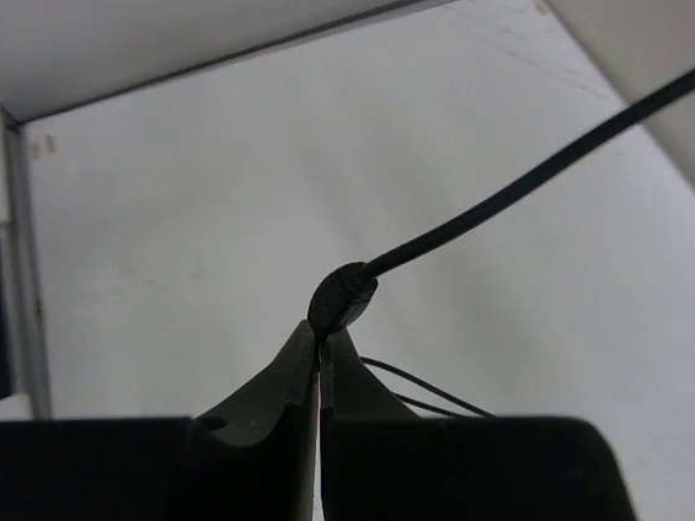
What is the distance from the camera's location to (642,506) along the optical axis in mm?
399

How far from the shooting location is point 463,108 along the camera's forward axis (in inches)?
23.08

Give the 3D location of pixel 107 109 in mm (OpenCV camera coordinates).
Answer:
(-303, -190, 608)

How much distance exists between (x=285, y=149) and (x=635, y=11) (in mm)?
417

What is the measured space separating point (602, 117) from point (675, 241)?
170 millimetres

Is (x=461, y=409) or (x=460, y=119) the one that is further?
(x=460, y=119)

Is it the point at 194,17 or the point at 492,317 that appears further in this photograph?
the point at 194,17

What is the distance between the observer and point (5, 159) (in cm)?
57.6

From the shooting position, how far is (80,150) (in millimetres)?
580

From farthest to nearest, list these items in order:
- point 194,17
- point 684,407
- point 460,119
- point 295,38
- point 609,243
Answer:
point 295,38 → point 194,17 → point 460,119 → point 609,243 → point 684,407

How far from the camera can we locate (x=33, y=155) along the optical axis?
0.580 metres

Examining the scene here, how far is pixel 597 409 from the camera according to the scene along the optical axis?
0.433 m

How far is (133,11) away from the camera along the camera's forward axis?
611 millimetres

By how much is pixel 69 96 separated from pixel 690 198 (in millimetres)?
790

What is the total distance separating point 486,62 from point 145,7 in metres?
0.439

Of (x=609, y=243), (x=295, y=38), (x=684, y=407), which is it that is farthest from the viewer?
(x=295, y=38)

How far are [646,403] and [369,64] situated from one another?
0.487 m

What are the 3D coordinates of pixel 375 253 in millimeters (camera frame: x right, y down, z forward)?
(29, -7, 507)

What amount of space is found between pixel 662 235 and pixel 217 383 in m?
0.476

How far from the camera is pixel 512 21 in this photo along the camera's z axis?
25.48 inches

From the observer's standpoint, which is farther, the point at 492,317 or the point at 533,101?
the point at 533,101

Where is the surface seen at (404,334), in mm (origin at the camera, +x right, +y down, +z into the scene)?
(54, 72, 470)

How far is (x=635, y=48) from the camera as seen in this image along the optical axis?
0.555 meters
